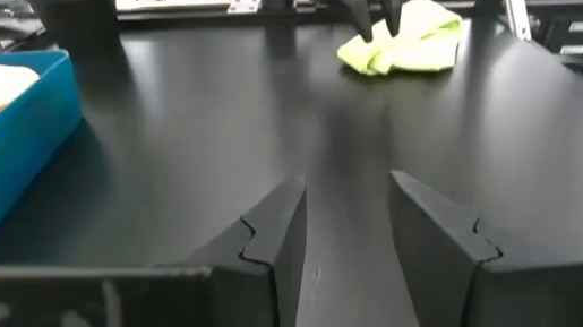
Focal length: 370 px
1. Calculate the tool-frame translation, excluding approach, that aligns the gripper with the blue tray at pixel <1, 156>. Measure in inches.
Move 9.2 inches to the left and 2.1 inches down.
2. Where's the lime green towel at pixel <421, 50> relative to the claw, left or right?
Looks like right.
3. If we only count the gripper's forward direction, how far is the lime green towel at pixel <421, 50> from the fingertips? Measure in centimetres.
Roughly 36.3 centimetres ahead of the tips.
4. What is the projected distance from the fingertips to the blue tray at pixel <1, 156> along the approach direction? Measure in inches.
About 5.4 inches.
